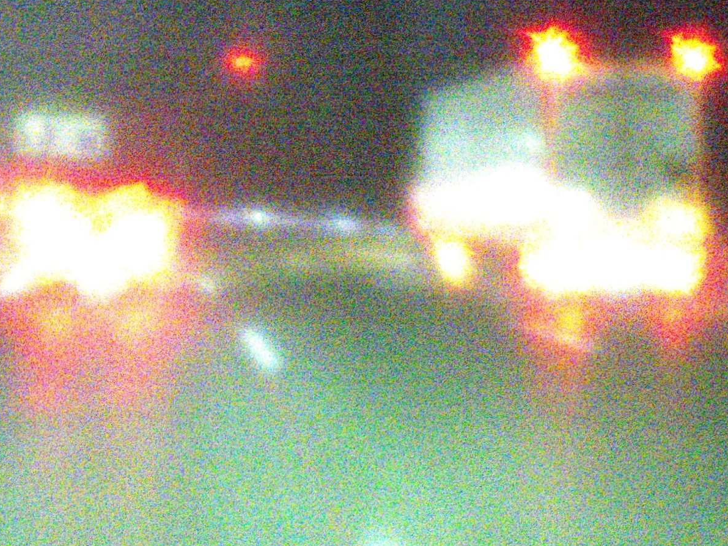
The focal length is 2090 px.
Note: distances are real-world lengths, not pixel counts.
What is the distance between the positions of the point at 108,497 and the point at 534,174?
21.8 metres

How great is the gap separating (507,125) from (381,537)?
22864 mm

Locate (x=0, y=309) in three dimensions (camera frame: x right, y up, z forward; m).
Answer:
(-5.53, -0.56, 31.73)

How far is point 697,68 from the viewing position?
3234 centimetres

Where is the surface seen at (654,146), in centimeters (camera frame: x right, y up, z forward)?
(446, 193, 3231)

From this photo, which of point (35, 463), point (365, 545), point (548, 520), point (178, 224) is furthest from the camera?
point (178, 224)

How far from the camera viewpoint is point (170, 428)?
14463 mm

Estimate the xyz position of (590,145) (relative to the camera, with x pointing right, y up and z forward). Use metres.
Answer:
(3.47, 1.93, 32.15)

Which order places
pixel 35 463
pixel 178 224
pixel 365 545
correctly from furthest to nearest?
pixel 178 224
pixel 35 463
pixel 365 545

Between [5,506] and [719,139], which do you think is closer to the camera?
[5,506]

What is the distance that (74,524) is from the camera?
33.0 feet

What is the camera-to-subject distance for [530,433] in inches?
587

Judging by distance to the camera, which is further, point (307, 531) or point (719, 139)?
point (719, 139)

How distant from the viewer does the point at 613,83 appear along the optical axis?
32.2m

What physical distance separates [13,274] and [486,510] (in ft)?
71.6

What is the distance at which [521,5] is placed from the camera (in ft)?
106

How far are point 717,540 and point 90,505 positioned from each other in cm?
323

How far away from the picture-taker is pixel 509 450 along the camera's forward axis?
13.4 m

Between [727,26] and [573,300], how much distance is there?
480 centimetres

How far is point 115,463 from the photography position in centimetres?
1239

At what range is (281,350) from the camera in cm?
2320

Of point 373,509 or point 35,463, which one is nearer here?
point 373,509

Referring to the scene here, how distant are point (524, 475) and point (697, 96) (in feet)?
68.7
